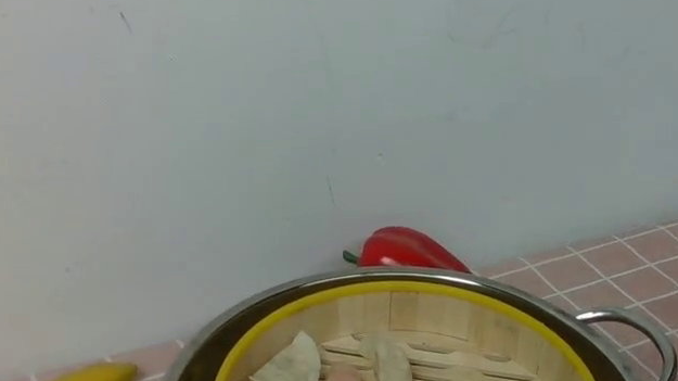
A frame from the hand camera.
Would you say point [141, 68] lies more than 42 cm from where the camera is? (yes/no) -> yes
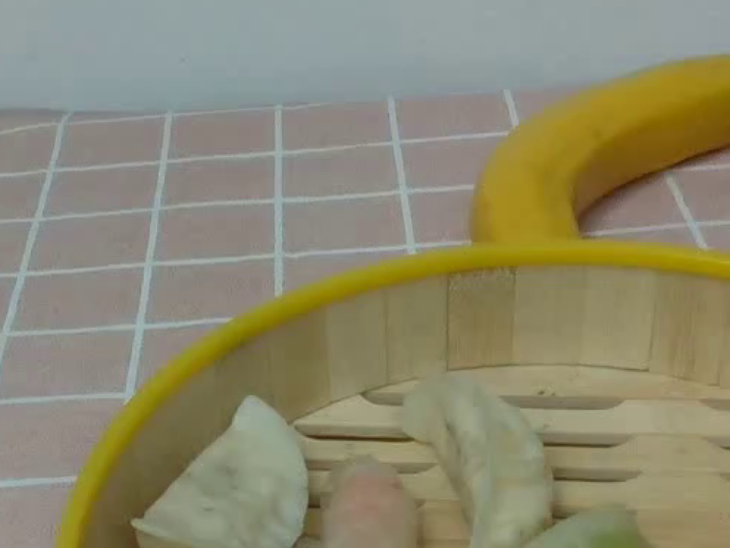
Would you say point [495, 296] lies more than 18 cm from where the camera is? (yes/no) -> yes
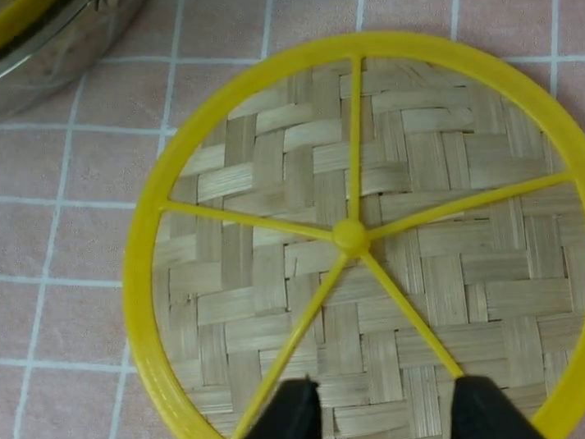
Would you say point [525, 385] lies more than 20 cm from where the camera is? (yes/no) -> yes
